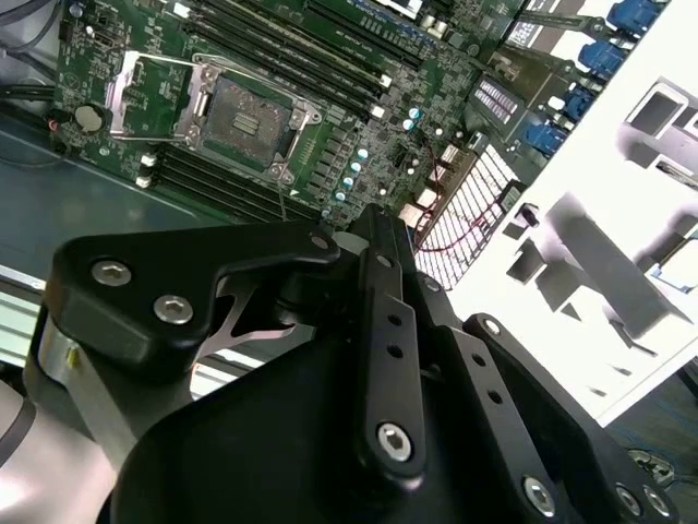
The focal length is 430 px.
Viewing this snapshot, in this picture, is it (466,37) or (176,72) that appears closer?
(466,37)

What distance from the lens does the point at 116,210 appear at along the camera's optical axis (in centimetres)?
33.4

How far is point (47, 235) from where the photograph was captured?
0.922 feet

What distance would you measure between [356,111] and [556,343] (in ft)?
1.097

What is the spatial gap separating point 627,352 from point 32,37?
63.0 cm

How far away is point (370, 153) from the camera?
34.7cm

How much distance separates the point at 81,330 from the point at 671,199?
0.448 meters

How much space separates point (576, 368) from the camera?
0.490 metres

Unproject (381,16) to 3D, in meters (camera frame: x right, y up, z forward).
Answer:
(0.023, 0.166, 0.294)

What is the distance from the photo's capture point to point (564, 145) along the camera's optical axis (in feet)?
0.618

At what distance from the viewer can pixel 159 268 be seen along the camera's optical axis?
83mm

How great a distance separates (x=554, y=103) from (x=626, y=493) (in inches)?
7.55

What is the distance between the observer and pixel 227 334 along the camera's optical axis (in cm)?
10.1

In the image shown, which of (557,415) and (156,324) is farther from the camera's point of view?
(557,415)

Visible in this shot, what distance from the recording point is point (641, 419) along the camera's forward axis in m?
1.743

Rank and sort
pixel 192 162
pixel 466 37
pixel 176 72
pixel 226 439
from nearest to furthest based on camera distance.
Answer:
1. pixel 226 439
2. pixel 466 37
3. pixel 176 72
4. pixel 192 162

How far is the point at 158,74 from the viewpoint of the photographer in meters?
0.322

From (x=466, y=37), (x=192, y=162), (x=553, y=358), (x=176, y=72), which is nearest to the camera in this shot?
(x=466, y=37)

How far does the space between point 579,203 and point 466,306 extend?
8.42 inches

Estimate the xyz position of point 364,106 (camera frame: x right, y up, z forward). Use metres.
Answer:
(0.013, 0.115, 0.326)

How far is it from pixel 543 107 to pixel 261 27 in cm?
19.9

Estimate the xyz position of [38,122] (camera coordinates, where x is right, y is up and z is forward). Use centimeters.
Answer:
(-26.0, 11.4, 35.9)
